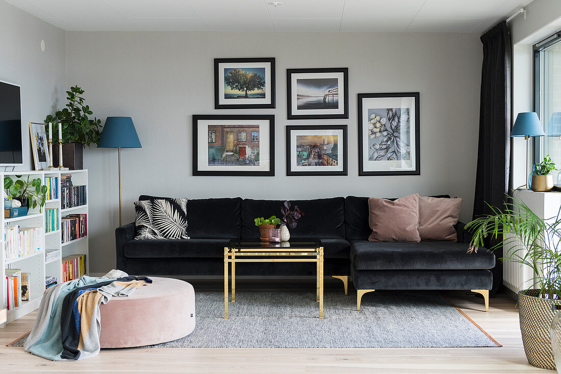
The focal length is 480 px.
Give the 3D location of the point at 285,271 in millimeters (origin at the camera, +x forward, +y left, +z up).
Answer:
(4504, -45, -790)

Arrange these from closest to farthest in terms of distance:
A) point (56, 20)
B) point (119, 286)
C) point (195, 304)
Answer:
point (119, 286)
point (195, 304)
point (56, 20)

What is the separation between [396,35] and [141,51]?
9.05ft

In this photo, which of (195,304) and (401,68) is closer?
(195,304)

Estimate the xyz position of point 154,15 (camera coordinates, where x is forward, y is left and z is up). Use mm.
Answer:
(4641, 1205, 1645)

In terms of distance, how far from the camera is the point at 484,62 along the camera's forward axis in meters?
5.00

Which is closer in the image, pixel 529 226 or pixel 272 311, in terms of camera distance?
pixel 529 226

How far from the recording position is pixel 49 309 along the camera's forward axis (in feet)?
10.6

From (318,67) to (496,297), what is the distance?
2.92 m

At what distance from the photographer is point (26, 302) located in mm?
4016

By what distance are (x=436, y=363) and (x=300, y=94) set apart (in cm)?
317

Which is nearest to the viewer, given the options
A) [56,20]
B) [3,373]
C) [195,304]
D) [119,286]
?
[3,373]

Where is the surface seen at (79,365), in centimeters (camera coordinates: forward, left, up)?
(296, 123, -109)

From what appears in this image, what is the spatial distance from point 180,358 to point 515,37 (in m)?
4.05

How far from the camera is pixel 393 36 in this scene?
5.20 metres

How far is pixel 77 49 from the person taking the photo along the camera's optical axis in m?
5.29

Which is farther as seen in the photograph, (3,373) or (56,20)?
(56,20)

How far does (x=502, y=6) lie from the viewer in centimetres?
430

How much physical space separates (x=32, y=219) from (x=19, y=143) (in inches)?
27.6

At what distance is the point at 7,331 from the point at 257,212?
7.88 ft

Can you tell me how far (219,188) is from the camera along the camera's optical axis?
5324 mm

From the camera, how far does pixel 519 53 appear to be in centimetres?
456

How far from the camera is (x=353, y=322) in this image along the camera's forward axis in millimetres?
3762
